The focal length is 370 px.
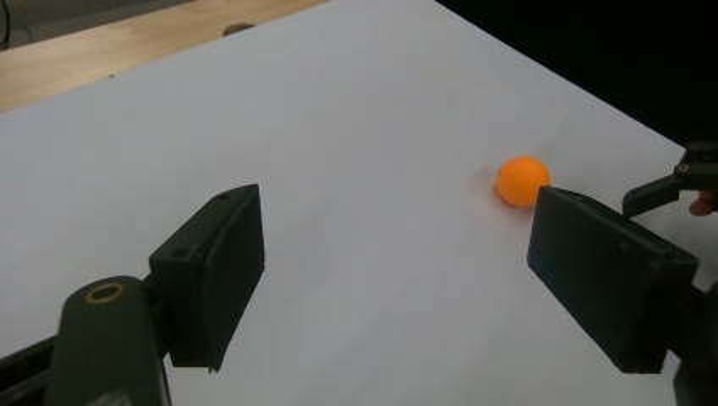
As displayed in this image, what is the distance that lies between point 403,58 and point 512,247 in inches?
9.30

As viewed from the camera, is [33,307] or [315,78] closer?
[33,307]

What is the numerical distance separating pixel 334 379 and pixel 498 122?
0.943 ft

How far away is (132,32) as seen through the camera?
1.221 ft

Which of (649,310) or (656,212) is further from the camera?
(656,212)

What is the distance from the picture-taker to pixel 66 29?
133.1cm

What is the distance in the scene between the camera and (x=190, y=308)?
0.217 feet

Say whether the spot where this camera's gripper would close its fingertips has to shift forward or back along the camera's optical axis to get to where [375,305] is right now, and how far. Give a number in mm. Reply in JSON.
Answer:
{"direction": "forward", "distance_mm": 122}

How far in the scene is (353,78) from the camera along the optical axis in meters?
0.363

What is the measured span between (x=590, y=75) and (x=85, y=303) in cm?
64.5

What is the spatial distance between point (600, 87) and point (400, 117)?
1.248 ft

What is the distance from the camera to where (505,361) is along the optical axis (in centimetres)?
22.9

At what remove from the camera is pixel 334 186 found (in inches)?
11.08

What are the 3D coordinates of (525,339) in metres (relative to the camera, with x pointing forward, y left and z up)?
(0.240, -0.110, -0.090)

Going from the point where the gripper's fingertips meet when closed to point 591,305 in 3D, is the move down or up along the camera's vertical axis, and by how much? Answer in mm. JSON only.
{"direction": "down", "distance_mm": 20}

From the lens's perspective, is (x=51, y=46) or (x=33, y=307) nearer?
(x=33, y=307)

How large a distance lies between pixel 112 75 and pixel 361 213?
23.8 cm

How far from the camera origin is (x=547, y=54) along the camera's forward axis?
546 millimetres

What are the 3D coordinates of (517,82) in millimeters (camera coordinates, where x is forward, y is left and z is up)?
(417, -180, 138)

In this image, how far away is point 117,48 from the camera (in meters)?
0.355

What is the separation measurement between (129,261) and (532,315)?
0.862ft

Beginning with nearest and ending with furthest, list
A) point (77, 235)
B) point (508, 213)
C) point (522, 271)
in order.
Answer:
1. point (77, 235)
2. point (522, 271)
3. point (508, 213)

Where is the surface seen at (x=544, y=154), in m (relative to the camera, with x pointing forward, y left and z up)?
(0.353, -0.179, 0.047)

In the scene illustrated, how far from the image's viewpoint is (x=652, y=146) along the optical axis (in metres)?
0.395

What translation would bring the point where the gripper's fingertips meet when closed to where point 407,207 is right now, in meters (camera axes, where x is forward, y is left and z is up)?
(0.172, -0.027, -0.001)

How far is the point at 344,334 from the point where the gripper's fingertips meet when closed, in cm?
13.4

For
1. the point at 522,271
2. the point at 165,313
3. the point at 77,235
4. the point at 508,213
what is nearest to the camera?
the point at 165,313
